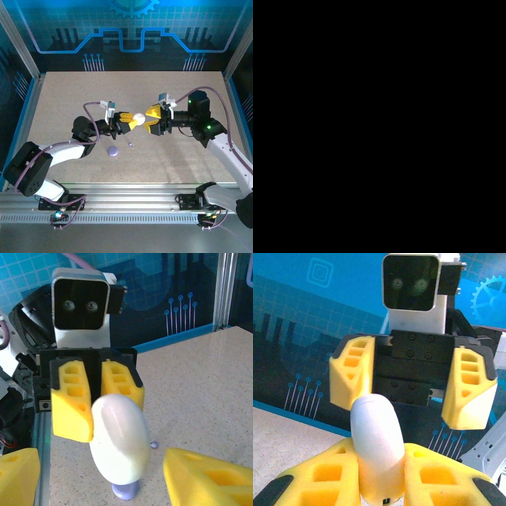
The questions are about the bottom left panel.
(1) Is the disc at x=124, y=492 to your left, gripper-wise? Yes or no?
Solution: No.
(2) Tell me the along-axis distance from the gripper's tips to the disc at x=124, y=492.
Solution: ~17 cm.
